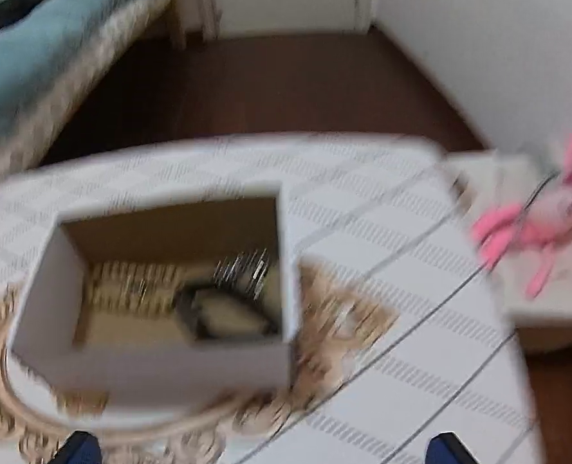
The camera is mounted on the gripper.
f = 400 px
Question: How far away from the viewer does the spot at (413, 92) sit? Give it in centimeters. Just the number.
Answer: 153

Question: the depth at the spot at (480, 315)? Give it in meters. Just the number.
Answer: 0.28

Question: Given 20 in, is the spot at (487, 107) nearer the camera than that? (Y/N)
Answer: N.

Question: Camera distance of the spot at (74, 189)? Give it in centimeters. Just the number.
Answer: 41

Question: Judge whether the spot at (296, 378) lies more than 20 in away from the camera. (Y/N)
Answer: N.

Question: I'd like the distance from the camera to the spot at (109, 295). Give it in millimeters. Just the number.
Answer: 295

